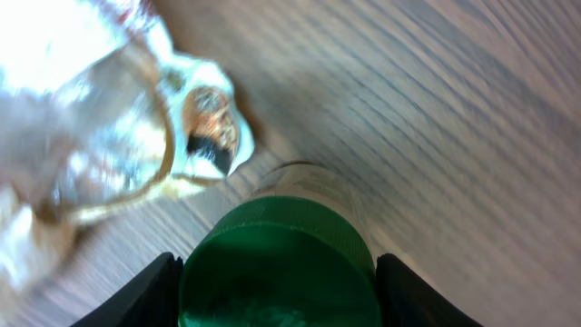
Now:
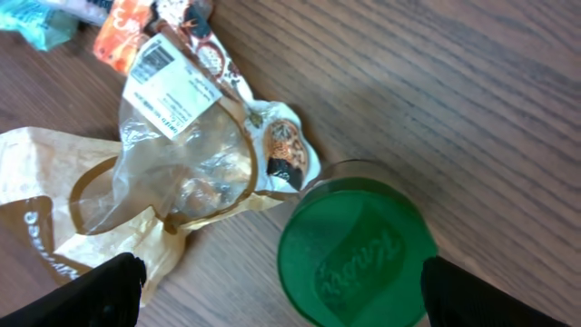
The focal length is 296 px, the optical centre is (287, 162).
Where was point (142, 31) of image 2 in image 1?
out of view
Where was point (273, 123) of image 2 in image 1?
[198, 90]
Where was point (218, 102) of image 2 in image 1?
[122, 51]
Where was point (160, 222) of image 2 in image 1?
[27, 211]
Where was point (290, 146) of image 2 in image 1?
[218, 120]
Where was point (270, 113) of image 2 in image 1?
[195, 76]
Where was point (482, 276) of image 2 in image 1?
[416, 273]
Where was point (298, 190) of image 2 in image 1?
[225, 175]
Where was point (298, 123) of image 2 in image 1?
[230, 93]
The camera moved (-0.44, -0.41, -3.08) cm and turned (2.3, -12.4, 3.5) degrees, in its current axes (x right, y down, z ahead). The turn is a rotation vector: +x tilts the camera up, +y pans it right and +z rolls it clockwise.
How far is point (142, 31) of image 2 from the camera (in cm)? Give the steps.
Match in image 1: out of view, so can't triangulate
Depth by eye ≈ 16.6 cm
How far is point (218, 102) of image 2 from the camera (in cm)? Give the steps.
Match in image 1: (122, 51)
Lens distortion: small
Corrected for the turn = (122, 51) rotated by (-2.3, 12.4, -3.5) degrees = (194, 81)
Disparity in x = 194 - 218 = -24 px
Pixels from centre = 194 - 287 = -93 px
Depth = (focal length × move right - pixels from centre × move ahead) / disparity = (296 × (-0.44) - (-93) × (-3.08)) / (-24) = (-130.24 - 286.44) / (-24) = -416.68 / (-24) = 17.4 cm
